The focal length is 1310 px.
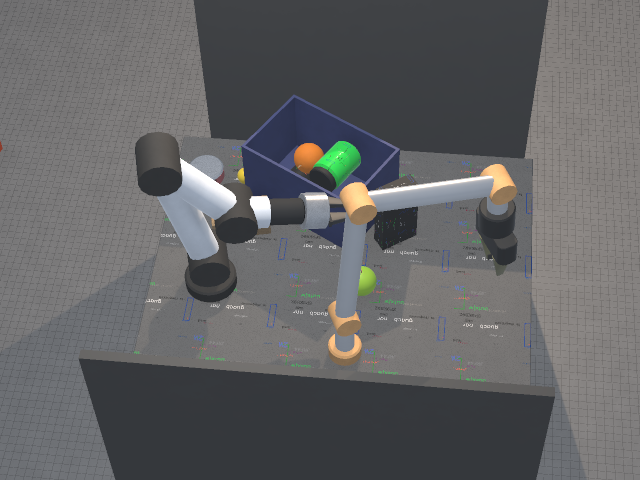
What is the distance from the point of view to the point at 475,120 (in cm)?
350.5

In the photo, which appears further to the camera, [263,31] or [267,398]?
[263,31]

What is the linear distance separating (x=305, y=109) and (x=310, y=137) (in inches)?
3.55

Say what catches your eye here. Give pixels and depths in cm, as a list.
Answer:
- jar (335,166): 295.3 cm

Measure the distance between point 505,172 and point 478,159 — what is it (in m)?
0.631

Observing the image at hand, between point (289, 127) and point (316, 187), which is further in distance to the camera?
point (289, 127)

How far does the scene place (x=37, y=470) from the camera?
343.5cm

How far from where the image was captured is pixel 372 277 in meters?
2.877

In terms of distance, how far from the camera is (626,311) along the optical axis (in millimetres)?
3708

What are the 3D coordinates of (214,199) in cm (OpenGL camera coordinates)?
(-21.5, 8.3, -266.5)

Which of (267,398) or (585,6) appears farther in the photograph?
(585,6)

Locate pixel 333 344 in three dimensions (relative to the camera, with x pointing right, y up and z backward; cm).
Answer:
(2.9, -22.3, -279.1)

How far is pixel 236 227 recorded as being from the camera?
8.866 feet

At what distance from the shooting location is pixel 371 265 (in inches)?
116.68

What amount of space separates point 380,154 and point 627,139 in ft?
4.571

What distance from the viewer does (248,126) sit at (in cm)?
362.0

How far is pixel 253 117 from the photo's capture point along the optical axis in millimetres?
3589

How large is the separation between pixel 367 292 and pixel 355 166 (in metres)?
0.308
